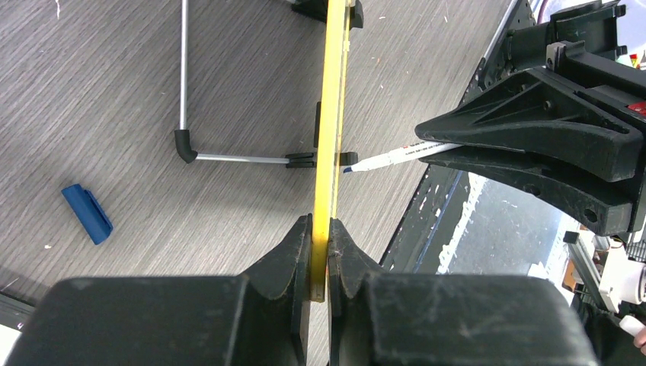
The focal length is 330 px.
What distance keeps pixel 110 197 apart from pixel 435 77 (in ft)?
1.29

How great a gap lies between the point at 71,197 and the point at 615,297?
3.962ft

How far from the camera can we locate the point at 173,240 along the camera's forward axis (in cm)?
25.9

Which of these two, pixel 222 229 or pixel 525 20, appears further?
pixel 525 20

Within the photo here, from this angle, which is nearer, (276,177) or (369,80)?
(276,177)

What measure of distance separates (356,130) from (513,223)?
16.30 inches

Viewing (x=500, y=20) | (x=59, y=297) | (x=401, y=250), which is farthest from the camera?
(x=500, y=20)

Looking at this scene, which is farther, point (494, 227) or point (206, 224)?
point (494, 227)

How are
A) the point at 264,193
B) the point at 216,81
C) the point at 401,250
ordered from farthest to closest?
the point at 401,250 → the point at 264,193 → the point at 216,81

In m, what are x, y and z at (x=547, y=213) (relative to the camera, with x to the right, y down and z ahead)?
(0.475, 0.061, 0.690)

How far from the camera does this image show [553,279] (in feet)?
2.42

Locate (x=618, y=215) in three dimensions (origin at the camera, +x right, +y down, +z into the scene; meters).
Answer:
(0.142, 0.015, 0.156)

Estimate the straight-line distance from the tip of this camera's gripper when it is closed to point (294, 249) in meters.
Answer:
0.05

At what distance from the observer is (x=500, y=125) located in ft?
0.61

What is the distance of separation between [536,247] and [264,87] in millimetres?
656

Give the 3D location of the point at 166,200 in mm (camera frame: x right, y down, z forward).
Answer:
(-121, 12, 254)

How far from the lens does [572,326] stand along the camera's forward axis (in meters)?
0.03

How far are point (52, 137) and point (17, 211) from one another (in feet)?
0.17

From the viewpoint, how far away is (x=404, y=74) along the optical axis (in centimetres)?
40.1

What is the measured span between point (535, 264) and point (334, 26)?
742 millimetres

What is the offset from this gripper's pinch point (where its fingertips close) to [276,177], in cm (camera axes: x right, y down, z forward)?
(-4.1, -2.5, 15.9)

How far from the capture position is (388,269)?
0.41 m

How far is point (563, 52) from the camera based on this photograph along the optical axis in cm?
19.3

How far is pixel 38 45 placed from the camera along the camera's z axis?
20.3cm

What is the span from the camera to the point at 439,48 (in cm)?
43.8

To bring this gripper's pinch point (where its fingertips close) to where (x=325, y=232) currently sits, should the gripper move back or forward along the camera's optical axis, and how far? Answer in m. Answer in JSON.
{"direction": "back", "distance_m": 0.031}

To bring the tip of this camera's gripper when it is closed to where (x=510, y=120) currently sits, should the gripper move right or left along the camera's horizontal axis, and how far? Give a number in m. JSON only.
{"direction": "right", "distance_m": 0.117}
